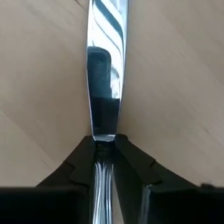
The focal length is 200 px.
Measured at the fingertips, my distance to the knife @ (104, 75) is 3.8 centimeters.
